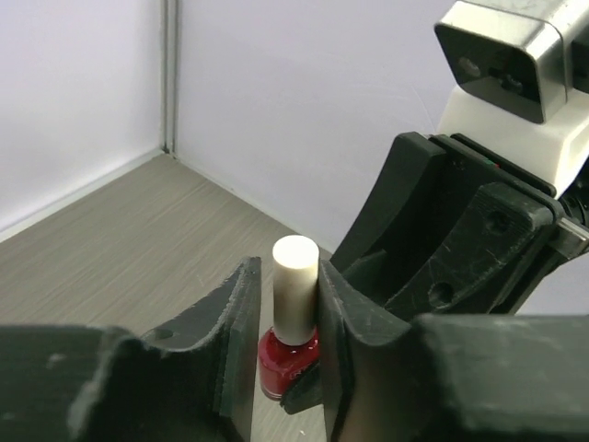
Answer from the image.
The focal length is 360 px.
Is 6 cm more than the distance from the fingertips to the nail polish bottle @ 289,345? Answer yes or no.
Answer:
yes
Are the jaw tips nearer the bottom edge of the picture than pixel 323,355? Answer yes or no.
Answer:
No.
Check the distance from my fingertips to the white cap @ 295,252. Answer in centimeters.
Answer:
Something like 3.7 cm.
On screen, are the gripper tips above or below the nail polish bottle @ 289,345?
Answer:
In the image, the gripper tips are above the nail polish bottle @ 289,345.
